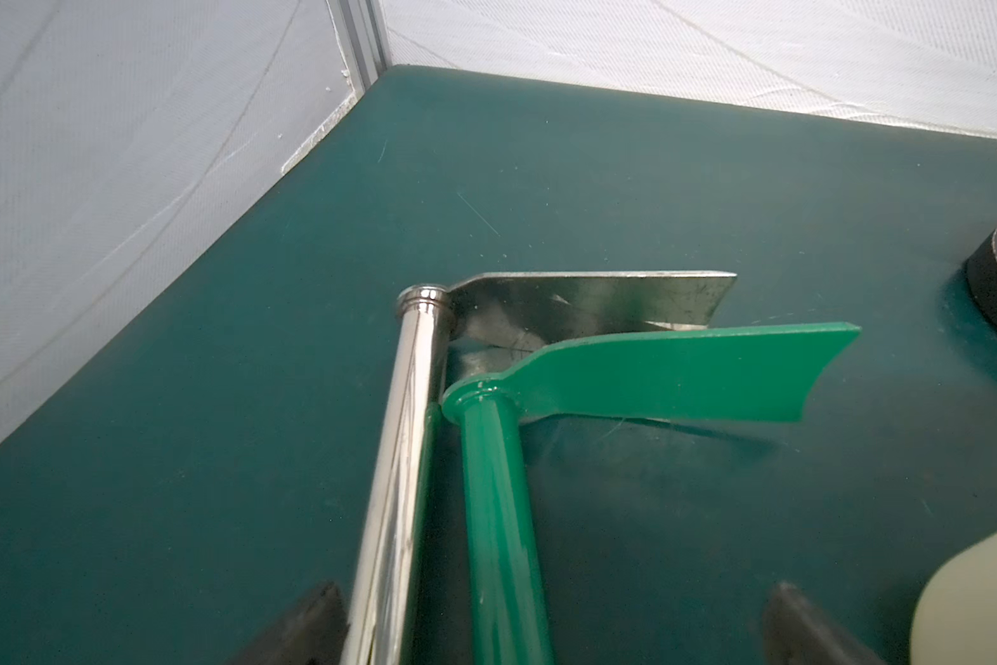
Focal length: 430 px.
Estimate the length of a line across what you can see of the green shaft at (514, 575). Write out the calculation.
Actual size ≈ 2.1 cm
Edges: (471, 579), (539, 574)
Apparent size = √((539 − 471)² + (579 − 574)²) = 68 px
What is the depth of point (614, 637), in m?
0.137
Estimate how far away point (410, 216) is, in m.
0.269
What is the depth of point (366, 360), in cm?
20.3
